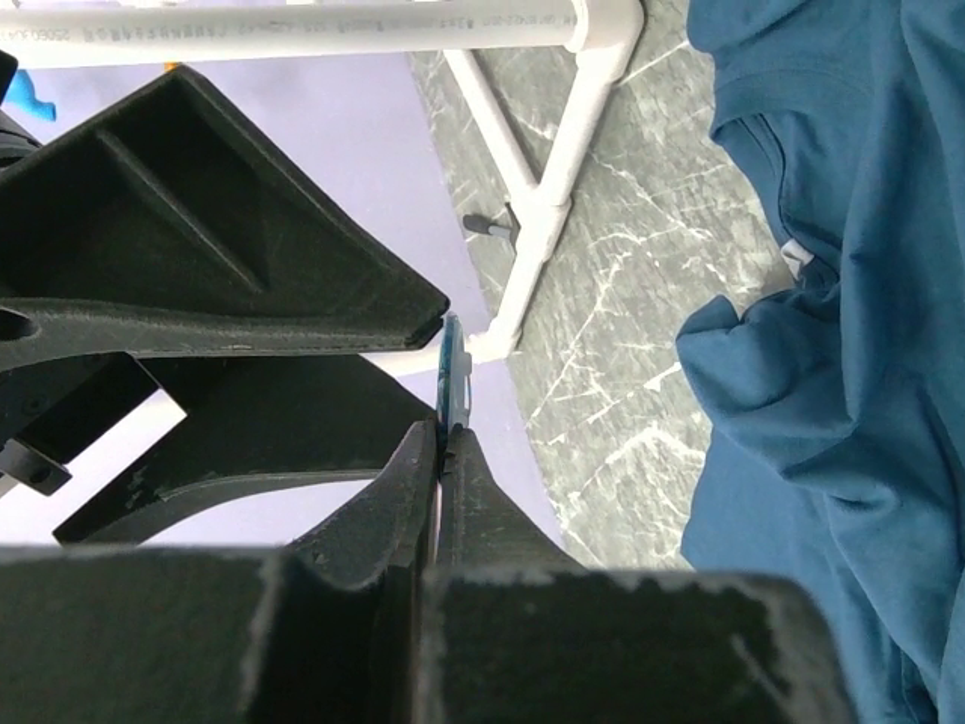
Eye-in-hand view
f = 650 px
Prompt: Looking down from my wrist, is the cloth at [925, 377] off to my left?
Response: No.

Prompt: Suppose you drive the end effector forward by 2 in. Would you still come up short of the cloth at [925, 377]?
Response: Yes.

